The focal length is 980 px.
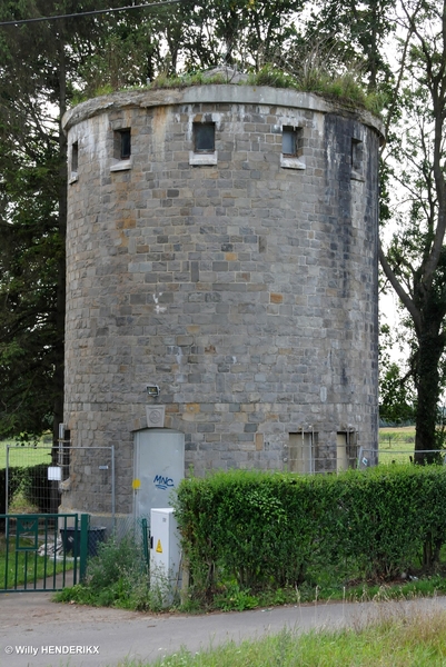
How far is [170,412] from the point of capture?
1767 cm

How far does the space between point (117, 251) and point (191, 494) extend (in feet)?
23.0

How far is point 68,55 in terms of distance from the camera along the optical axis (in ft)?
89.0

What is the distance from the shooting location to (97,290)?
1873 centimetres

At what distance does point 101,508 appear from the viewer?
59.9 feet

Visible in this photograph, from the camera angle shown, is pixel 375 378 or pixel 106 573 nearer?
pixel 106 573

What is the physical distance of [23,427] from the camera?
2472 centimetres

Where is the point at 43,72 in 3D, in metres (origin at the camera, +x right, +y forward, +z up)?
(-4.87, 26.67, 7.09)

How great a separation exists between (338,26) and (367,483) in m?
20.8

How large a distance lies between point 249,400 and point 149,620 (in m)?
6.33

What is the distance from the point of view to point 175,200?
59.0ft

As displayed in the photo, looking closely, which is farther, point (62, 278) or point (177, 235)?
point (62, 278)

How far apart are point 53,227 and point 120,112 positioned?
787cm

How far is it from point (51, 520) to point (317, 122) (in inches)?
422

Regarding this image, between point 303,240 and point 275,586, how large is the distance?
24.8 ft

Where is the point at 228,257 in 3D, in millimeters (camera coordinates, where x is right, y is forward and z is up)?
(101, 17781, 1380)

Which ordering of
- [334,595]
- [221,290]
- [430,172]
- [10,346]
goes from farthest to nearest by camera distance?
[430,172] > [10,346] > [221,290] > [334,595]

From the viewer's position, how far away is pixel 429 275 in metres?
31.1

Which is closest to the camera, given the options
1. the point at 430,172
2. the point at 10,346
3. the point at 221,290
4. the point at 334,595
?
the point at 334,595

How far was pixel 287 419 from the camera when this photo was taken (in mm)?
17844

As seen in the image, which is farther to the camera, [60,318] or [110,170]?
[60,318]

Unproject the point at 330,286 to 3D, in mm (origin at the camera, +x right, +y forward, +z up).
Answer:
(2049, 18641, 898)

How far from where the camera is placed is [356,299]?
63.3 feet
